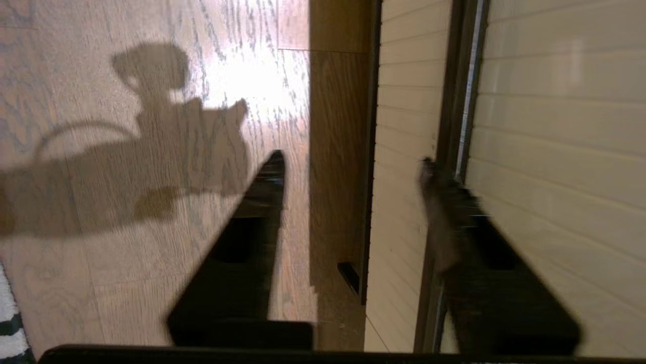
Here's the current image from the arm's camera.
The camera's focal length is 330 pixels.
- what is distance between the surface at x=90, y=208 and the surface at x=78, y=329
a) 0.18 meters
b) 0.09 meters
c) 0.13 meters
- a) 0.18 meters
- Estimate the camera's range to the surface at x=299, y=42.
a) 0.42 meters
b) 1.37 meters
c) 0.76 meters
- a) 0.42 meters
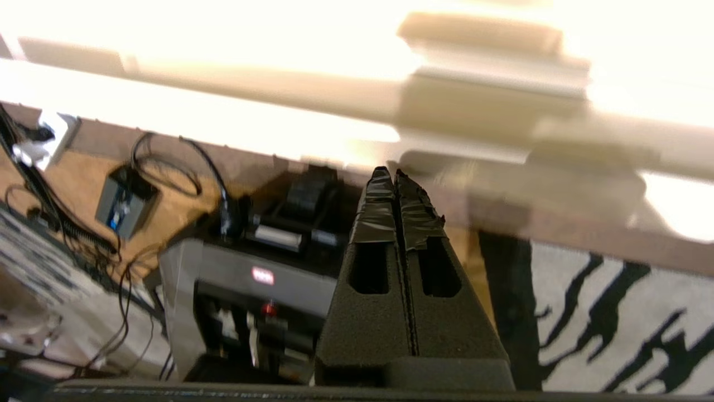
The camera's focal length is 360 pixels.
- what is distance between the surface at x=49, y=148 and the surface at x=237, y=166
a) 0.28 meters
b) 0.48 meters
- b) 0.48 meters
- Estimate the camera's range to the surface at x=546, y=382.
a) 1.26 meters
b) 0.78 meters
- b) 0.78 meters
